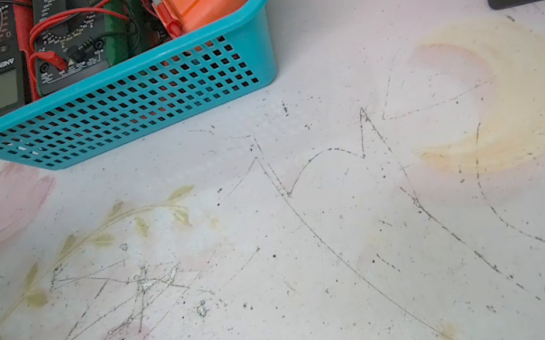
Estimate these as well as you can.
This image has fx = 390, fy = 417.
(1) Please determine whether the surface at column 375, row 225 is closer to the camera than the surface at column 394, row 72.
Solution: Yep.
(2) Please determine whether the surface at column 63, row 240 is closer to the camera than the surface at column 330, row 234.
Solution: Nope.
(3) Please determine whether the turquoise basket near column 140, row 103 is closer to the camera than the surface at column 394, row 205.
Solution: Nope.
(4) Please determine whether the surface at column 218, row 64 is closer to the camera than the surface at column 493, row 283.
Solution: Nope.
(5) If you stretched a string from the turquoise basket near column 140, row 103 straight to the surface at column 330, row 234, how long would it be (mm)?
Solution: 216 millimetres.
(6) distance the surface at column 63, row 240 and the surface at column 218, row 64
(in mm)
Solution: 233 millimetres.
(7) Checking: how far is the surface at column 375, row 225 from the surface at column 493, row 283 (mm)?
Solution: 92 millimetres.
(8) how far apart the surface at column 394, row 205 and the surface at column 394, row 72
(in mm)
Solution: 126 millimetres.
